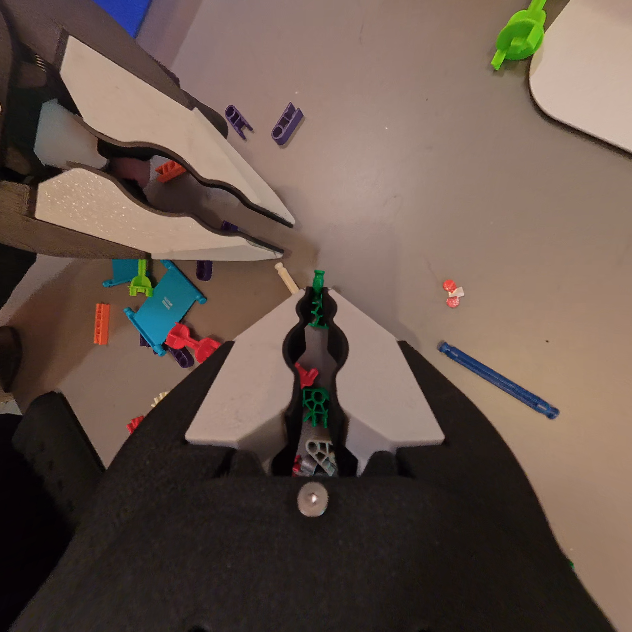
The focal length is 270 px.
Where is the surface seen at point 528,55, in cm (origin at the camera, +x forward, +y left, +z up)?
(12.3, -9.9, 12.1)

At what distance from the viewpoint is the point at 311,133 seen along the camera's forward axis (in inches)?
6.68

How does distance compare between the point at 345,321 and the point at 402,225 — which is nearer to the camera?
the point at 345,321

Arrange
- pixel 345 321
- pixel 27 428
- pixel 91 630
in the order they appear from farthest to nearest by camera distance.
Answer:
pixel 27 428 → pixel 345 321 → pixel 91 630

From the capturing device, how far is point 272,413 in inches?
2.71

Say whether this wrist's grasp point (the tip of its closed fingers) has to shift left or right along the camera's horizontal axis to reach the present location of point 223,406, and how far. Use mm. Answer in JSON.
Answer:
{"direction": "left", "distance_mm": 25}

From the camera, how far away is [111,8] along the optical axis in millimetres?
207

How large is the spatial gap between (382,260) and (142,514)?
14.4cm

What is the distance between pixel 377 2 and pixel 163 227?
0.587 feet

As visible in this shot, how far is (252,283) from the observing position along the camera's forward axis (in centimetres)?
18.8

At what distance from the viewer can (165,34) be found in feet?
0.712

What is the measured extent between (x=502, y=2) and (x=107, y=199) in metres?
0.209

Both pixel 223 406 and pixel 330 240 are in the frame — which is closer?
pixel 223 406

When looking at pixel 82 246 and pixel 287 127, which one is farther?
pixel 287 127

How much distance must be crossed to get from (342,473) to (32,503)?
0.981 feet

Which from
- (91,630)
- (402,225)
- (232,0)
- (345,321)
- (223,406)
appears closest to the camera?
(91,630)

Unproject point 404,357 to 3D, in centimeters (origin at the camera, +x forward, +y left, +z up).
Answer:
(8.8, -2.9, -1.4)

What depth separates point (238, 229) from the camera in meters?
0.191

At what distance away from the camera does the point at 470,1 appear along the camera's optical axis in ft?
0.445

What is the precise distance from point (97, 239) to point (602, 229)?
0.221 meters

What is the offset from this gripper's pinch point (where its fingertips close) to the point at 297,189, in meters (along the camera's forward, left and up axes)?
(0.021, 0.013, 0.068)

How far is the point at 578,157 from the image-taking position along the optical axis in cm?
12.0

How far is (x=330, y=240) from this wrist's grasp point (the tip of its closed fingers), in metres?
0.036

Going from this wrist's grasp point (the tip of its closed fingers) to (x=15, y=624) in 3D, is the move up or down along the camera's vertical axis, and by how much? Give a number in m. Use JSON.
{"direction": "down", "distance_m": 0.060}

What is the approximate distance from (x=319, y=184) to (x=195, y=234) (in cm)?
8.6

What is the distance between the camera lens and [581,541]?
0.394 ft

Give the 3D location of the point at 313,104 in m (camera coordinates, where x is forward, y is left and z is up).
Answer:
(0.169, 0.002, 0.135)
